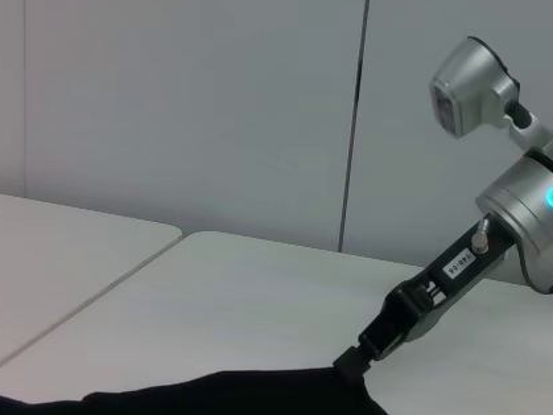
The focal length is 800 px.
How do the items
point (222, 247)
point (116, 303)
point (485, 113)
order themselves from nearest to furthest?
point (485, 113) → point (116, 303) → point (222, 247)

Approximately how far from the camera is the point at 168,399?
0.525 meters

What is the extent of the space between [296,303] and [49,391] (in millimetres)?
244

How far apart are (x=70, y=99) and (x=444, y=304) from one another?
0.541 meters

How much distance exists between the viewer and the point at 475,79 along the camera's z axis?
20.20 inches

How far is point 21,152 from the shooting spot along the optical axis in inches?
36.62

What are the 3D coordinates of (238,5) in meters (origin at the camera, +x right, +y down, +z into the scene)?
(-0.040, -0.208, 0.826)

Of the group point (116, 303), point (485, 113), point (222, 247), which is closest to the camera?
point (485, 113)

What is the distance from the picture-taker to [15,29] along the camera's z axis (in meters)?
0.892

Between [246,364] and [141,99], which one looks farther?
[141,99]

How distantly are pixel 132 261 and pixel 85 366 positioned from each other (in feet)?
0.684

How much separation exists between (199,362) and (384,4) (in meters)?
0.405

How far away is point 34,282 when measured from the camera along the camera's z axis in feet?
2.303

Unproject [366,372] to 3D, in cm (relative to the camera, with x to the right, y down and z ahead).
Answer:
(6.1, 11.2, 55.4)

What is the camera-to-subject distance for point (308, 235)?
874mm

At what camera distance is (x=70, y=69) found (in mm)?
889

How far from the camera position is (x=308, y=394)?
0.538 m

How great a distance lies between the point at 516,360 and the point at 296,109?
34.5 centimetres

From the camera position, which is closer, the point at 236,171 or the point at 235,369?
the point at 235,369

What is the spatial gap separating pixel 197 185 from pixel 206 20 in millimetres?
180

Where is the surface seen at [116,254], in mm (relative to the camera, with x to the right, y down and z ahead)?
(-154, 45, 783)

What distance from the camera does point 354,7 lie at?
797mm

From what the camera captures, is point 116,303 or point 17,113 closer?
point 116,303
